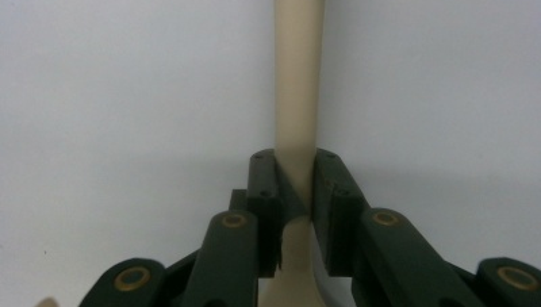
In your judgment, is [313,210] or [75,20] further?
[75,20]

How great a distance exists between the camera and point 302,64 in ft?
0.243

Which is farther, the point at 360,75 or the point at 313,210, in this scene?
the point at 360,75

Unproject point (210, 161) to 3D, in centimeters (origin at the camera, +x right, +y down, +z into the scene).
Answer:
(-2.7, 0.4, 13.1)

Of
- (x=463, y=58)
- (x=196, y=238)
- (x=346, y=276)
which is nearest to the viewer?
(x=346, y=276)

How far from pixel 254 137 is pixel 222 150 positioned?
0.016 metres

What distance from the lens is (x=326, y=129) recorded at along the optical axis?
12.4 cm

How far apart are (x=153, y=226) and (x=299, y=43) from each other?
0.109 meters

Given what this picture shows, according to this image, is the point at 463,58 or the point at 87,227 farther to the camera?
the point at 87,227

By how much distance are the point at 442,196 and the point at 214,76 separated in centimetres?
10.8

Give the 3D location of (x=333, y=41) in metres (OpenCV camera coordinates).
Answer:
(0.026, -0.046, 0.121)

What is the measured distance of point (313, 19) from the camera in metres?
0.073

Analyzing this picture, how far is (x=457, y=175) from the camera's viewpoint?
119 mm

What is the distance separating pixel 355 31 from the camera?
12.0 cm

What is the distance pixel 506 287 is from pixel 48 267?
18.4 cm

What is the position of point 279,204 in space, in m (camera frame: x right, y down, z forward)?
(0.002, 0.013, 0.075)

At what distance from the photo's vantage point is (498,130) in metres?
0.116

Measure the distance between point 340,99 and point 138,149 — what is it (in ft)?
0.305

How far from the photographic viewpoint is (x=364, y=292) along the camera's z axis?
7.0cm

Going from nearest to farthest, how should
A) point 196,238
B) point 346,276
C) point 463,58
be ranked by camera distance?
1. point 346,276
2. point 463,58
3. point 196,238

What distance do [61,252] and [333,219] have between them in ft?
0.467

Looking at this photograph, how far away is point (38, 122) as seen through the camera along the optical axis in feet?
0.456

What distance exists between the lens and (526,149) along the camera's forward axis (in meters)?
0.116
